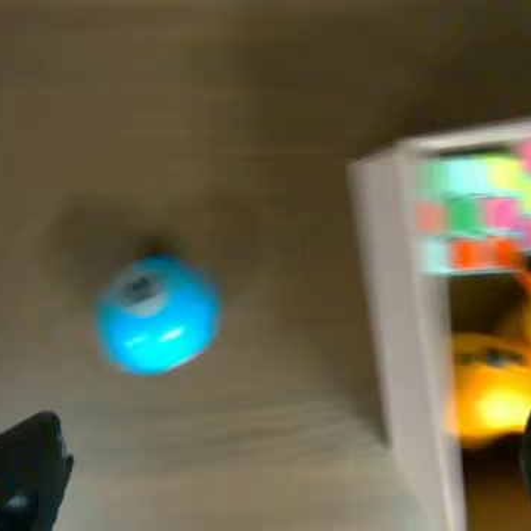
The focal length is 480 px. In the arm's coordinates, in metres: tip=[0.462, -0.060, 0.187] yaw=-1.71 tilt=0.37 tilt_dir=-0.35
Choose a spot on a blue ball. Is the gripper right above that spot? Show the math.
Blue ball: pixel (158, 307)
Spot straight below the gripper: (271, 290)
Offset right in the image: about -0.056 m
Offset up in the image: about 0.000 m
Image right, in the arm's axes = (cos(yaw), sin(yaw)) = (cos(-1.71), sin(-1.71)) = (-0.139, -0.990)
Image up, in the arm's axes = (-sin(yaw), cos(yaw)) = (0.990, -0.139)
Move = offset right * image right + offset up * image up = -0.056 * (-0.139, -0.990) + 0.000 * (0.990, -0.139) = (0.008, 0.055) m
Goal = tip + move = (0.462, -0.060) + (0.008, 0.055) = (0.470, -0.005) m
Distance to move = sqrt(0.008^2 + 0.055^2) = 0.056 m
Lined up (within 0.02 m)? 0.056 >= 0.02, so no
